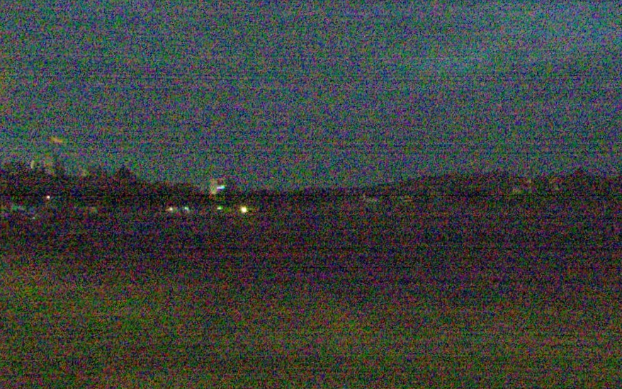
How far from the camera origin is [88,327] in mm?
5469

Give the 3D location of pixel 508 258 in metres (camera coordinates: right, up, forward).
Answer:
(7.29, -2.30, 24.85)

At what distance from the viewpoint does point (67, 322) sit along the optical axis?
18.7ft

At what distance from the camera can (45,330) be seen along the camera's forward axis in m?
5.54

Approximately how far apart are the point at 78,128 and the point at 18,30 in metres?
1.03

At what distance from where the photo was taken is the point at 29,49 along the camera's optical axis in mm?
7141

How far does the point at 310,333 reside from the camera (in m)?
12.5

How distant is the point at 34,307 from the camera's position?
5.77 meters

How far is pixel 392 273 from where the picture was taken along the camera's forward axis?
22000 millimetres

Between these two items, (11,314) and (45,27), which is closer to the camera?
(11,314)

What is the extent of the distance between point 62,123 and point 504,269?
1620 centimetres

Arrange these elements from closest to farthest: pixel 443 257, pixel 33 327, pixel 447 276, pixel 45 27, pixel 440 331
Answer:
pixel 33 327
pixel 45 27
pixel 440 331
pixel 447 276
pixel 443 257

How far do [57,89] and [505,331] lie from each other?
7245mm

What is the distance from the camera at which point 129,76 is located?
7.46 metres

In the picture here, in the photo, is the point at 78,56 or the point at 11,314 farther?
the point at 78,56

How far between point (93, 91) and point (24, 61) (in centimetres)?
66

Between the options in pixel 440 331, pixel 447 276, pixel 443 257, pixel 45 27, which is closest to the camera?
pixel 45 27

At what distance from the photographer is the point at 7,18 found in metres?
7.00

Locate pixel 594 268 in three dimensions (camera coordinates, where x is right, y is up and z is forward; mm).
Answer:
(8531, -2163, 20034)

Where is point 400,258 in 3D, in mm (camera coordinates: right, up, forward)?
(3601, -2456, 27261)

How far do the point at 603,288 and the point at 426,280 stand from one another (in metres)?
5.11

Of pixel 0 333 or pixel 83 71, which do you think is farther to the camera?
pixel 83 71

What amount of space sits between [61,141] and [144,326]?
2.54 meters
